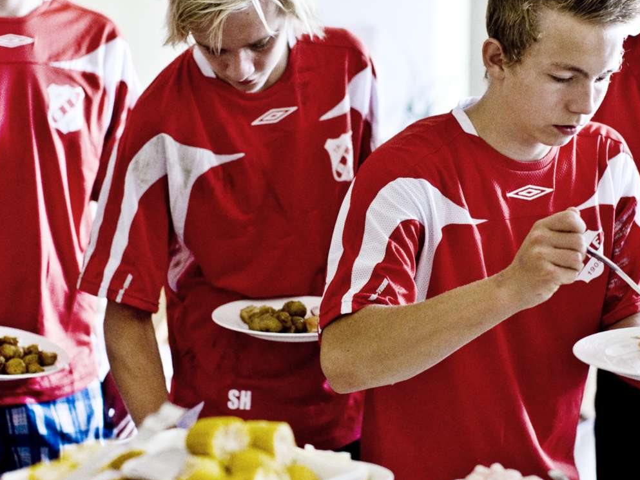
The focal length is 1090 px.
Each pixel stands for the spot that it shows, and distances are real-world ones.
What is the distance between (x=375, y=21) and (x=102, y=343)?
3.69 meters

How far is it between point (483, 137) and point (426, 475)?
21.6 inches

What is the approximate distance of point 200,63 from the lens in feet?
6.62

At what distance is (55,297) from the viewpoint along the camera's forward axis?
241 centimetres

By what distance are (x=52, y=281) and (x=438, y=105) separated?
13.6ft

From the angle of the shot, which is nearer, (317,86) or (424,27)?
(317,86)

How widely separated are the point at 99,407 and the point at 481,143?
1.22m

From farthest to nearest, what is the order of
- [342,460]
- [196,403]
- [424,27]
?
[424,27] → [196,403] → [342,460]

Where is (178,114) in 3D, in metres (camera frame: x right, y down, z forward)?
(-0.26, -0.23, 1.99)

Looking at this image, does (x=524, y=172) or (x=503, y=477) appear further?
(x=524, y=172)

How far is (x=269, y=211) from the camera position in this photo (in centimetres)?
200

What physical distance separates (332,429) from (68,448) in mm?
866

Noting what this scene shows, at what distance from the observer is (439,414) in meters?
1.71

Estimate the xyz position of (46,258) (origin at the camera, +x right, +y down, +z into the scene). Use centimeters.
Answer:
(-59, 4, 236)

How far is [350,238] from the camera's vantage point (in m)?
1.68

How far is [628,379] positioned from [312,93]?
864 millimetres

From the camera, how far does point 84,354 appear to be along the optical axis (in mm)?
2470

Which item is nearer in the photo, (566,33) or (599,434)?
(566,33)

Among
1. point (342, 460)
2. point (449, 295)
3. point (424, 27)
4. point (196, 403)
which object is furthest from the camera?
point (424, 27)

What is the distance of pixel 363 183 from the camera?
1706 millimetres

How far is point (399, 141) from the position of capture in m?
1.74

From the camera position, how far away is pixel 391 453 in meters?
1.75

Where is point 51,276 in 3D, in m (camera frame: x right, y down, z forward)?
(-0.58, 0.08, 2.39)
